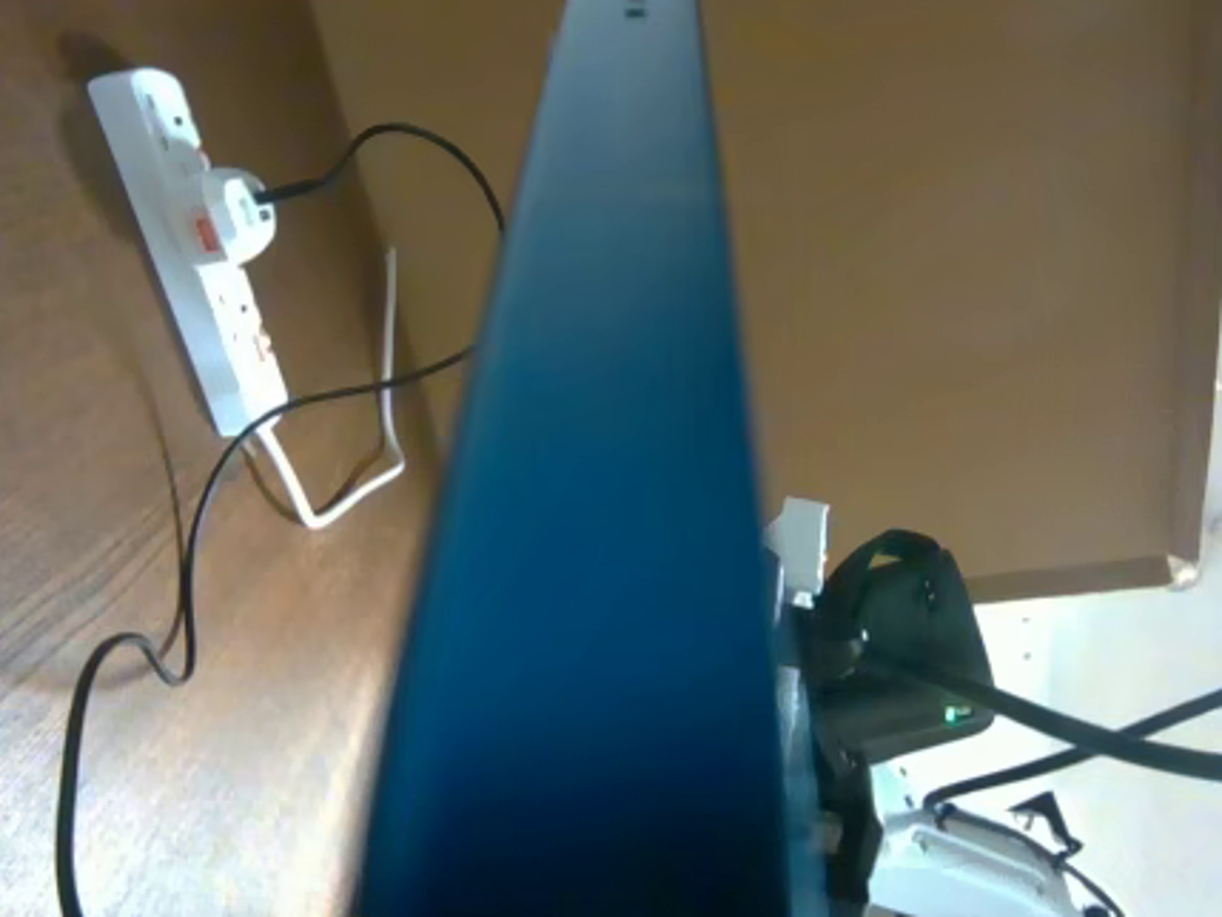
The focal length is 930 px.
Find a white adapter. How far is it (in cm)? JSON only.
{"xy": [203, 220], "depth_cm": 48.9}
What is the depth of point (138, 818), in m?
0.431
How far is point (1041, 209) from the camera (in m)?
0.854
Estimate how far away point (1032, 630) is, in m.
2.920
